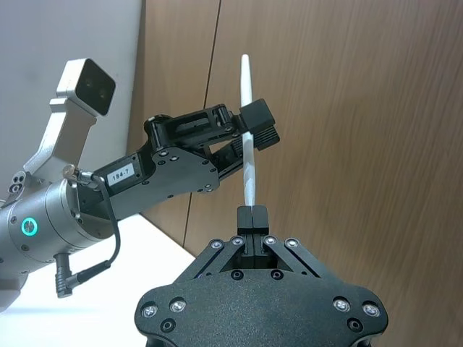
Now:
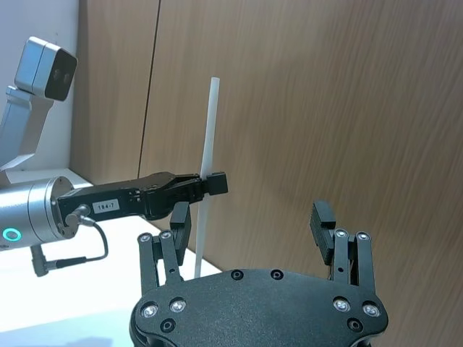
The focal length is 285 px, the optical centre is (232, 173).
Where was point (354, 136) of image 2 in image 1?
[436, 184]
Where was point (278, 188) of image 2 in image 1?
[343, 235]
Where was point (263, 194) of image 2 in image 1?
[325, 240]
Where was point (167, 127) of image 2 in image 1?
hidden
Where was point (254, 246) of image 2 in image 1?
hidden
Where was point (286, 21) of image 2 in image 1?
[350, 59]
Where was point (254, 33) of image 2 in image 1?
[314, 72]
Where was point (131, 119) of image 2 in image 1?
hidden
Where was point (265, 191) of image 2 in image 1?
[326, 237]
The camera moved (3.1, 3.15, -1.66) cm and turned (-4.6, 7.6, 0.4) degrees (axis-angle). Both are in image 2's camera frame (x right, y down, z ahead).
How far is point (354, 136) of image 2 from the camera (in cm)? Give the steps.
In image 1: (436, 184)
Lens distortion: small
Corrected for the turn = (436, 184) rotated by (4.6, -7.6, -0.4) degrees = (384, 160)
Parallax in x = 384 - 354 = 30 px
Pixels from centre = 384 - 232 = 152 px
Depth = (focal length * move right - pixels from centre * move ahead) / parallax = (285 * 3.1 - 152 * (-1.66)) / 30 = (883.5 - (-252.32)) / 30 = 1135.82 / 30 = 37.9 cm
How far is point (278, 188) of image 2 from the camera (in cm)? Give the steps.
In image 1: (343, 235)
Lens distortion: small
Corrected for the turn = (343, 235) rotated by (4.6, -7.6, -0.4) degrees = (300, 209)
Parallax in x = 300 - 278 = 22 px
Pixels from centre = 300 - 232 = 68 px
Depth = (focal length * move right - pixels from centre * move ahead) / parallax = (285 * 3.1 - 68 * (-1.66)) / 22 = (883.5 - (-112.88)) / 22 = 996.38 / 22 = 45.3 cm
